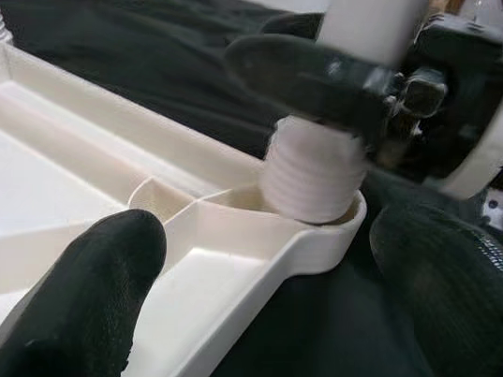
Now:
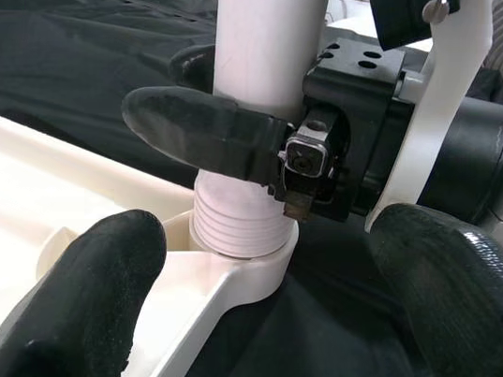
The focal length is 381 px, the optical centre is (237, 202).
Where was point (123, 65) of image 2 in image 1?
[164, 51]
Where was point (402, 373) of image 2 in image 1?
[401, 318]
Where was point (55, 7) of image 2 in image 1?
out of view
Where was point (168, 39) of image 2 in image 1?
[204, 33]
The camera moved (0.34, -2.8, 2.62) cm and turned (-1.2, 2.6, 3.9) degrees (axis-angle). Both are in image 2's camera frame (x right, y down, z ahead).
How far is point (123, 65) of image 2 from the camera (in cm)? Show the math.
In image 1: (164, 51)
Lens distortion: small
Without the rotation = (164, 51) rotated by (1.2, -2.6, -3.9) degrees = (135, 46)
Parallax in y = 46 − 65 = -19 px
Pixels from centre = 46 − 202 = -156 px
Depth = (focal length × move down − pixels from centre × move ahead) ÷ parallax = (381 × (-2.8) − (-156) × 2.62) ÷ (-19) = (-1066.8 − (-408.72)) ÷ (-19) = -658.08 ÷ (-19) = 34.6 cm
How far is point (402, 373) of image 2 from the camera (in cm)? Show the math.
In image 1: (401, 318)
Lens distortion: small
Without the rotation = (401, 318) rotated by (1.2, -2.6, -3.9) degrees = (387, 297)
Parallax in y = 297 − 373 = -76 px
Pixels from centre = 297 − 202 = 95 px
Depth = (focal length × move down − pixels from centre × move ahead) ÷ parallax = (381 × (-2.8) − 95 × 2.62) ÷ (-76) = (-1066.8 − 248.9) ÷ (-76) = -1315.7 ÷ (-76) = 17.3 cm
